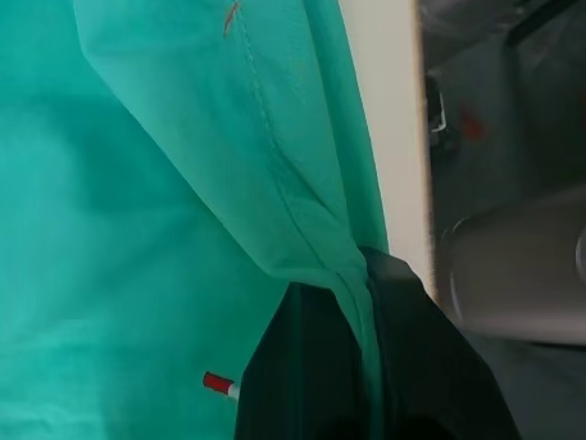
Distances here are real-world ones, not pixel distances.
### I want to know how far the spot at pixel (563, 117) is from the spot at pixel (82, 334).
Approximately 88 cm

### I want to know how far the spot at pixel (482, 141) is from the spot at pixel (508, 116).
Approximately 6 cm

### I want to know how far the spot at pixel (498, 263) is from the spot at pixel (198, 50).
Approximately 28 cm

### What's the range from the camera to the spot at pixel (482, 141)?
Approximately 84 cm

### What's the z-distance of the spot at pixel (563, 117) from the camera?
Approximately 81 cm

